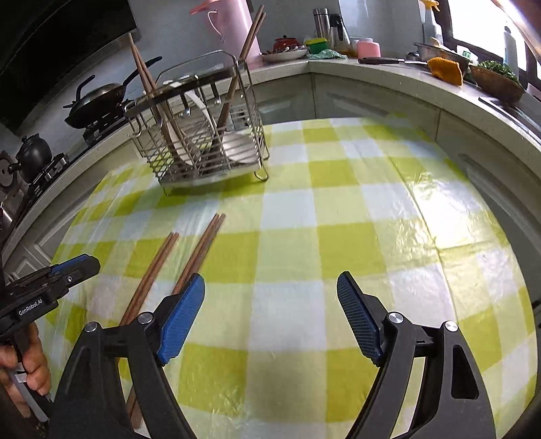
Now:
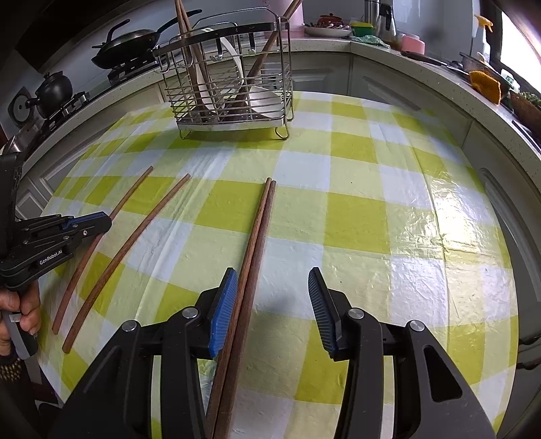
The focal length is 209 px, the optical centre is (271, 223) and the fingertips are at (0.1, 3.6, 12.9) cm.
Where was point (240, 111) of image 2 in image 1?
[217, 162]
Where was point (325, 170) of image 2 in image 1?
[310, 204]
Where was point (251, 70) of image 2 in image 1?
[219, 119]
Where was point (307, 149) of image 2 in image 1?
[288, 186]
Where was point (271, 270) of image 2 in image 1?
[278, 314]
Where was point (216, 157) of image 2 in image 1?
[204, 212]
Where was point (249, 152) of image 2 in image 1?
[234, 201]
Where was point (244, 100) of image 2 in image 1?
[219, 151]
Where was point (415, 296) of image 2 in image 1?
[419, 304]
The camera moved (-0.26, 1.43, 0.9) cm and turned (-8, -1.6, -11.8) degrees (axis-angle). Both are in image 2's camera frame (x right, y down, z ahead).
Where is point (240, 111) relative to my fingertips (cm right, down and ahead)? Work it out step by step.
Same point in image 1: (217, 162)
Lens distortion: too large to triangulate
Depth ≈ 22.3 cm
Right of the camera ≈ -3.7 cm
Down from the camera ≈ -13.4 cm
From the fingertips = (right, down, depth) - fingertips = (-3.7, -13.4, 22.3) - (0.1, 3.6, 12.9) = (-3.8, -17.0, 9.4) cm
Is that point where the fingertips would close? no
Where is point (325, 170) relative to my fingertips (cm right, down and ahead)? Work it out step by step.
Same point in image 1: (310, 204)
Lens distortion: too large to triangulate
Depth ≈ 21.0 cm
Right of the camera ≈ 5.7 cm
Down from the camera ≈ -5.5 cm
From the fingertips = (right, down, depth) - fingertips = (5.7, -5.5, 21.0) - (0.1, 3.6, 12.9) = (5.6, -9.1, 8.1) cm
Is that point where the fingertips would close? no
